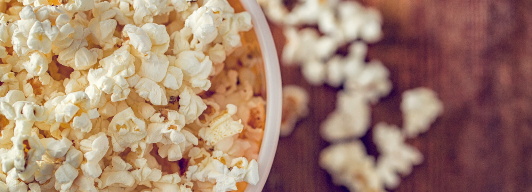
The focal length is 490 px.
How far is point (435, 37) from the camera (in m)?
0.25
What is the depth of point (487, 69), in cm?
24.6
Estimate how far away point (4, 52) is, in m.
0.17
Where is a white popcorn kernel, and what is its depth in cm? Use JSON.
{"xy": [393, 154], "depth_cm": 24.5}
